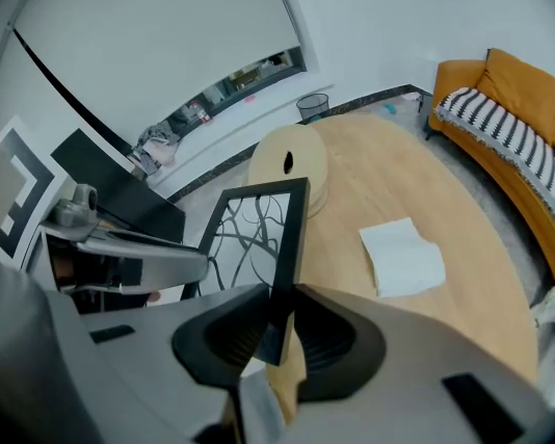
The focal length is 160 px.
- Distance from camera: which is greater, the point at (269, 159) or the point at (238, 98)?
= point at (238, 98)
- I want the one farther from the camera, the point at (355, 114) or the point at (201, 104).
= point at (201, 104)
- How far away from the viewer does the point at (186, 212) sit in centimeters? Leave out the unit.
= 126.6
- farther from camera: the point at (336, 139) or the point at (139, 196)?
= point at (139, 196)
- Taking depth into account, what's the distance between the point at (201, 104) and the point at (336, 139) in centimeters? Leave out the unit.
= 116.6
